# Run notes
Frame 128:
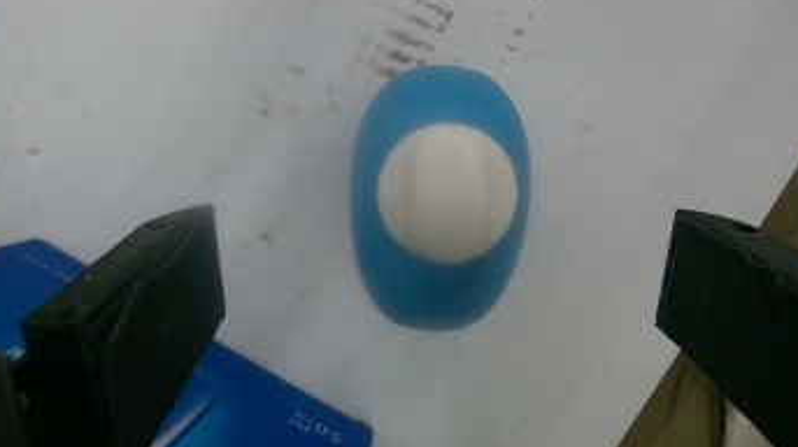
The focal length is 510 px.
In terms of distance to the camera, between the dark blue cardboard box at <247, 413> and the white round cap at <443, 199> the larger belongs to the dark blue cardboard box.
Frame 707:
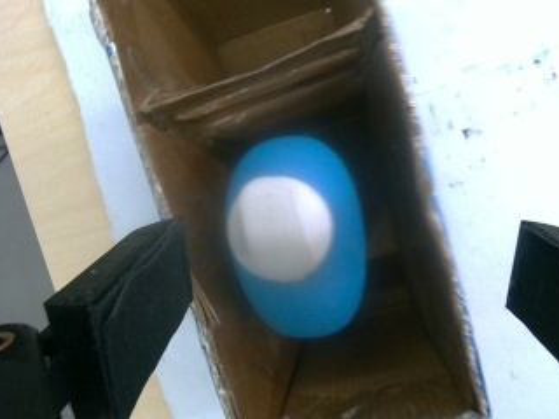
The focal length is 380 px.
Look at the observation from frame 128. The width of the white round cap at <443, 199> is 3.2 centimeters.
